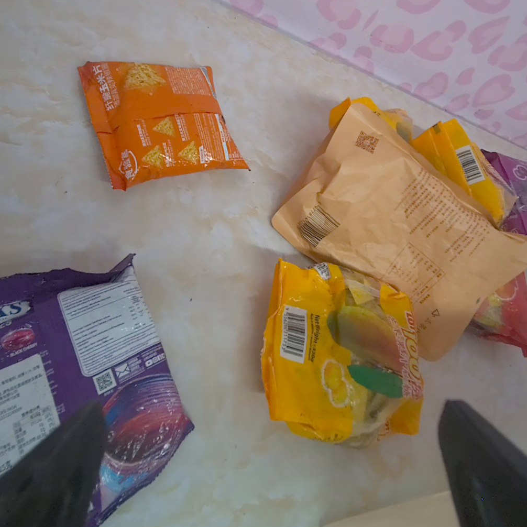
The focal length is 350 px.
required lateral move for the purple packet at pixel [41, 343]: left
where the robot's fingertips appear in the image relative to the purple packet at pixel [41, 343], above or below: below
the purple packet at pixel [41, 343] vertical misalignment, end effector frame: down 3.5 inches
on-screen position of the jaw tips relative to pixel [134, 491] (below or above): above
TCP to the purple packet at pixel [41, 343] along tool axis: 4.6 inches
